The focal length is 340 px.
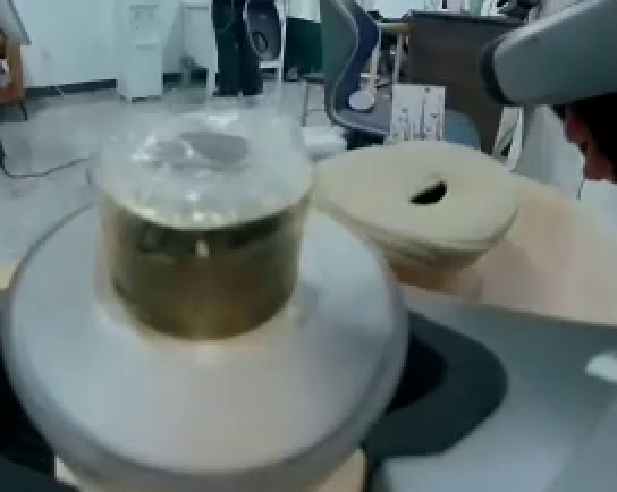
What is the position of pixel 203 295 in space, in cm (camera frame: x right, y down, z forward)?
(-2.0, 1.0, 6.7)

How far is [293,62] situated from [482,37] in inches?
106.43

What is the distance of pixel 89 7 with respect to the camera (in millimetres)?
1859

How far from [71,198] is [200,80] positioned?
2338mm

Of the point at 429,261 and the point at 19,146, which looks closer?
the point at 429,261

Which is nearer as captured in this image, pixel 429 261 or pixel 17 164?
pixel 429 261

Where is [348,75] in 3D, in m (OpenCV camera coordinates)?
(0.124, -0.432, 0.841)

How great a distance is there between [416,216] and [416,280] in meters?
0.047

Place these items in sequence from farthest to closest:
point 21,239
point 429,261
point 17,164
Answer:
1. point 17,164
2. point 21,239
3. point 429,261

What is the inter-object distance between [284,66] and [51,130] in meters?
2.735

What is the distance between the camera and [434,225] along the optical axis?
0.266 meters

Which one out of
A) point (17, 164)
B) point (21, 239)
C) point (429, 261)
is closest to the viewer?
point (429, 261)

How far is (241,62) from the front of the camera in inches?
89.11

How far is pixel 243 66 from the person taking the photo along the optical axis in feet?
7.536

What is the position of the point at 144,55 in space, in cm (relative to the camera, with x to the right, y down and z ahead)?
(-119.2, -137.9, 204.7)

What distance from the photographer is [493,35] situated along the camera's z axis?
3.851 ft

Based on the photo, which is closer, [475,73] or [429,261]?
[429,261]

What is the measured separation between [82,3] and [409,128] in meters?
2.823

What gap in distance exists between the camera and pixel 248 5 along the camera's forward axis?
1.919 m

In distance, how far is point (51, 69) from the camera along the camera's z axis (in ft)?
6.293

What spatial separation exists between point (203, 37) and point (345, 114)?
2.436m

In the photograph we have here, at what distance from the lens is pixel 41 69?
1860mm

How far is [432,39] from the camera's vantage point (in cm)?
133.2
